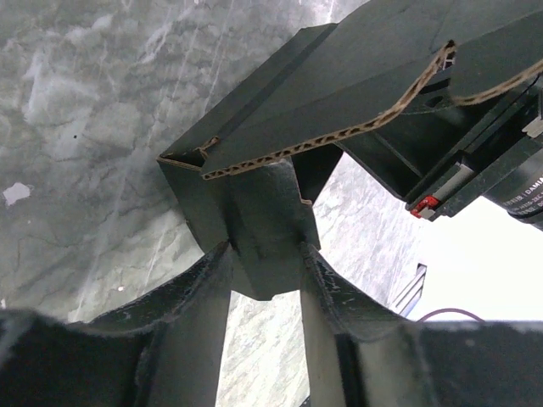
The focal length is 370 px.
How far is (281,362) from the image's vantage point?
30.5 cm

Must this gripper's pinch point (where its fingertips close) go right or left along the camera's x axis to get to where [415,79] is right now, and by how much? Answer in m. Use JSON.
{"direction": "right", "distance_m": 0.043}

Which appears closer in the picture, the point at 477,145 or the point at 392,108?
the point at 392,108

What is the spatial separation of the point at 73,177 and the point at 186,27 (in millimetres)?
79

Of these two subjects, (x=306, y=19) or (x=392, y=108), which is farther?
(x=306, y=19)

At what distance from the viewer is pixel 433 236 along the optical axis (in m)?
0.675

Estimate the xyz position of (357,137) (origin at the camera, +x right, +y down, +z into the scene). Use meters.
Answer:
(0.055, -0.042, 0.231)

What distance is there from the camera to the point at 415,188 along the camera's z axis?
0.215 m

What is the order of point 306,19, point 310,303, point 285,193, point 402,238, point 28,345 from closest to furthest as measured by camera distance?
1. point 28,345
2. point 310,303
3. point 285,193
4. point 306,19
5. point 402,238

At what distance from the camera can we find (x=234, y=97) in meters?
0.175

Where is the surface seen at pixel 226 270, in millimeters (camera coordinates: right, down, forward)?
(-16, 24, 131)

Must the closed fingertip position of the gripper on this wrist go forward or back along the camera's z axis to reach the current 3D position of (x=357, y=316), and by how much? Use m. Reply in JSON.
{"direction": "back", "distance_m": 0.074}

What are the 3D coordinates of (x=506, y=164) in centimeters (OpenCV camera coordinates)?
(11.5, -1.9, 17.5)

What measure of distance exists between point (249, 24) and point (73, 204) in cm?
12.2

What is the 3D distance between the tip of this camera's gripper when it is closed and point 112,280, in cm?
6.9

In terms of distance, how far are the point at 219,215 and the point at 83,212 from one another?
52 mm

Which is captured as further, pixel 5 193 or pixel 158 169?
pixel 158 169

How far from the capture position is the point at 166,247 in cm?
17.9

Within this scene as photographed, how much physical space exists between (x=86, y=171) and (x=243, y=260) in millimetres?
72

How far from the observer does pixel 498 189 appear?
195 mm

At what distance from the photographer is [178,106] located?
0.542 feet

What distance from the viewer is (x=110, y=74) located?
138mm

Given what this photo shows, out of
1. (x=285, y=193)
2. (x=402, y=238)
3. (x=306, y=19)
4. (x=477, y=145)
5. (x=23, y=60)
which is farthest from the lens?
(x=402, y=238)

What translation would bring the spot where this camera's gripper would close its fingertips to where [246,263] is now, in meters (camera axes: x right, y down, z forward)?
(-0.009, 0.008, 0.014)

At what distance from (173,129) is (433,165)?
0.470 ft

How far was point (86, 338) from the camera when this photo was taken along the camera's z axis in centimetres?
4.1

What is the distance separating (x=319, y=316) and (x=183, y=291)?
0.036m
